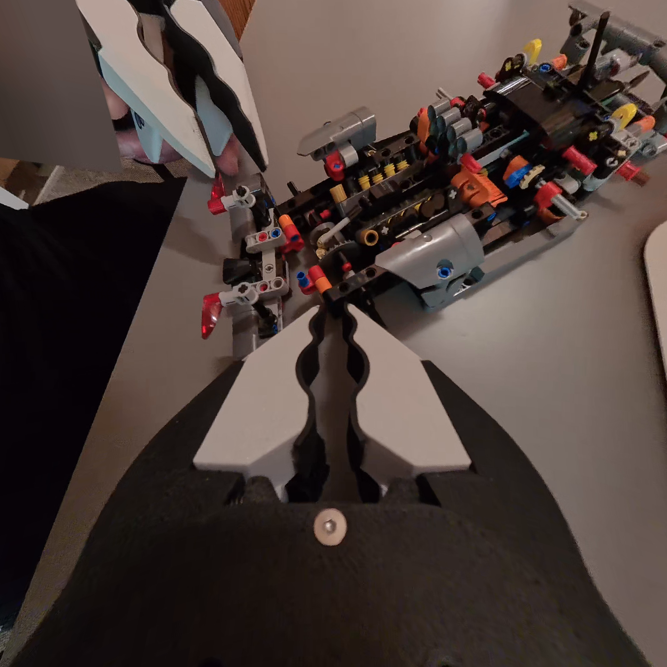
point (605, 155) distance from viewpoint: 145 mm
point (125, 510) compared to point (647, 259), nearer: point (125, 510)
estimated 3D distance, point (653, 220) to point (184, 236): 297 mm
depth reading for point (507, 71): 156 mm
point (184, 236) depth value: 205 mm
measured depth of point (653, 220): 161 mm
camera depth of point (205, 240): 201 mm
